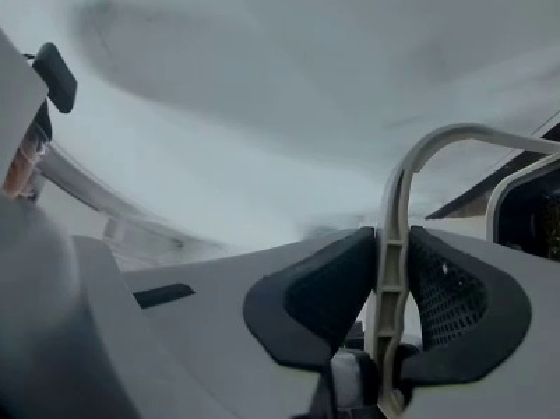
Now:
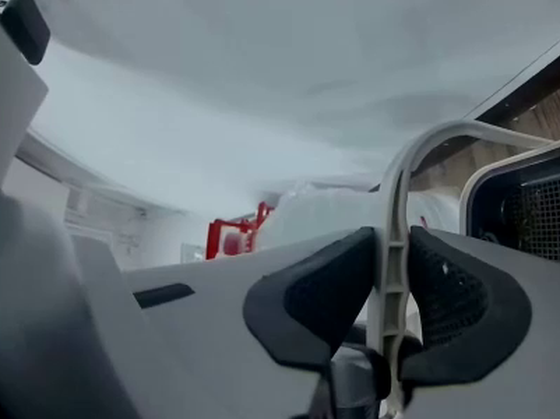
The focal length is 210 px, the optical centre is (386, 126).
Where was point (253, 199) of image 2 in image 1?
[296, 231]
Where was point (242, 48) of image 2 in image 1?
[335, 83]
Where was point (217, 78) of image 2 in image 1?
[300, 112]
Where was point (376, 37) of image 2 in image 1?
[464, 70]
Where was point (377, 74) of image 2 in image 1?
[457, 104]
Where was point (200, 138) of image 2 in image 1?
[264, 170]
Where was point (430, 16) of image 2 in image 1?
[512, 50]
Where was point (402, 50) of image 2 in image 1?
[484, 81]
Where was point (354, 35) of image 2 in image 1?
[444, 70]
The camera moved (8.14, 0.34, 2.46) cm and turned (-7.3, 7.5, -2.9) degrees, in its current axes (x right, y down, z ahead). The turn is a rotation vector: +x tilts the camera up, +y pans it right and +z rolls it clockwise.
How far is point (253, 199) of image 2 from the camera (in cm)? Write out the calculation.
Match in image 1: (296, 231)
Lens distortion: too large to triangulate
Depth by eye ≈ 86.5 cm
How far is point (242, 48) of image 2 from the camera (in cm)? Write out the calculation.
Match in image 1: (335, 83)
Lens distortion: too large to triangulate
Depth by eye ≈ 22.3 cm
